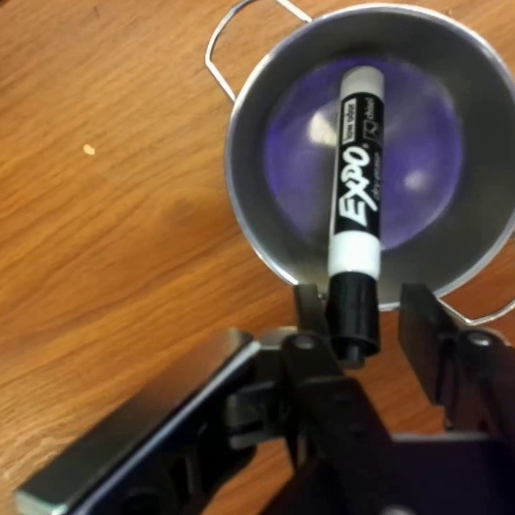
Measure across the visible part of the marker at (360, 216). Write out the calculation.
Real size ≈ 1.6 cm
Endpoints: (331, 216), (379, 217)
Size in the image = sqrt((379 - 331)^2 + (217 - 216)^2) = 48 px
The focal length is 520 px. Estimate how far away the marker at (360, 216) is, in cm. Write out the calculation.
Depth = focal length * real size / size in the image = 520 * 1.6 / 48 = 17.3 cm
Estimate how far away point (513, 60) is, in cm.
22.2
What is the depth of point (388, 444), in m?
0.084
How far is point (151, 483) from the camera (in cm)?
8.5
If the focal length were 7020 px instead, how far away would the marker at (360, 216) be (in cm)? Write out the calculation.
Depth = focal length * real size / size in the image = 7020 * 1.6 / 48 = 234.0 cm
